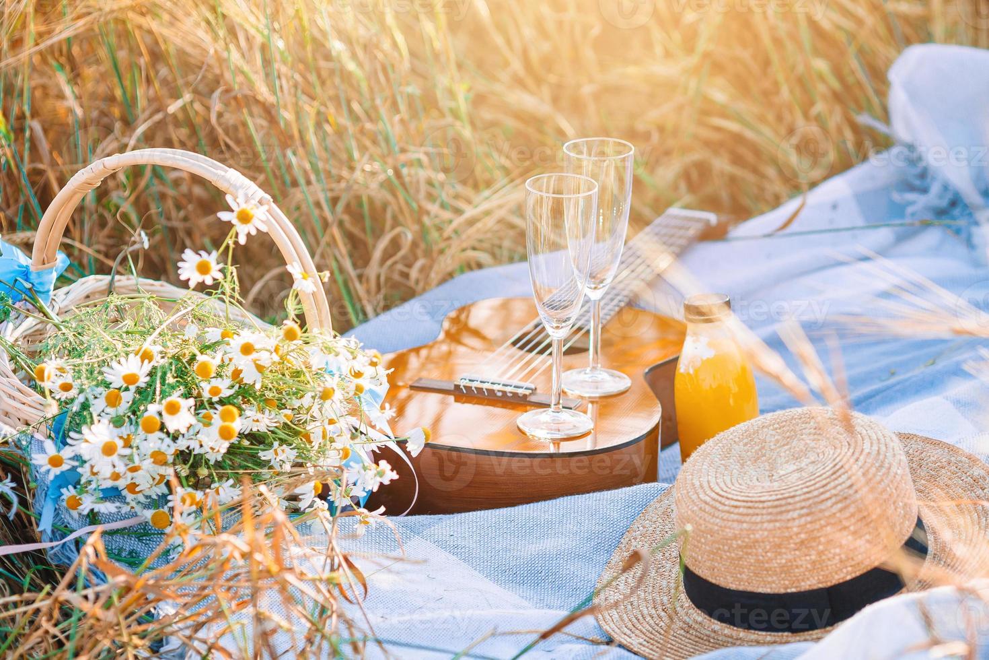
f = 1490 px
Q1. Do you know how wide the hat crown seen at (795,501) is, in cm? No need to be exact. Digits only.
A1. 19

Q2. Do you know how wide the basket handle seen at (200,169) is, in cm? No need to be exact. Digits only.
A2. 22

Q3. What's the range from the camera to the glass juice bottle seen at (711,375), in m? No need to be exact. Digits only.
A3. 1.50

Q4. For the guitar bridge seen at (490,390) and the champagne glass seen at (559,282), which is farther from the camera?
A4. guitar bridge

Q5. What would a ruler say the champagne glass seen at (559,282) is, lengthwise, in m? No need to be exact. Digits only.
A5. 0.23

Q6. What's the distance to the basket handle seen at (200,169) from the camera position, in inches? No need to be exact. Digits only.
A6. 53

